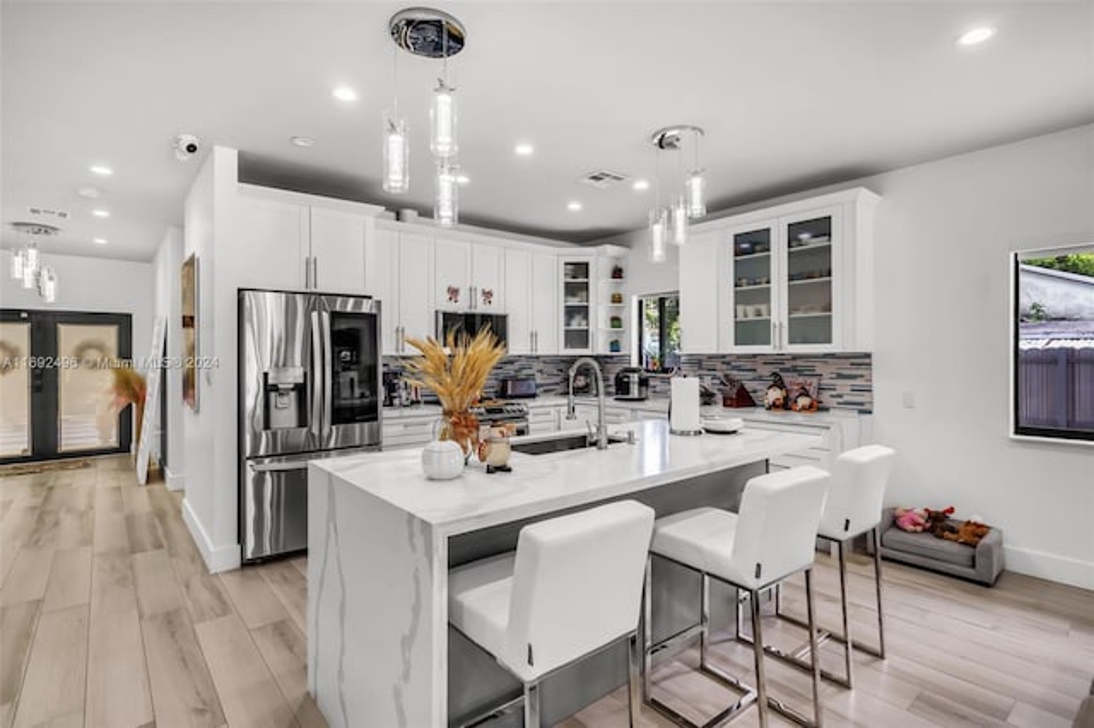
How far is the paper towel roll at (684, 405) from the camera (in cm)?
285.0
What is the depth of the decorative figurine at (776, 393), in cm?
453.5
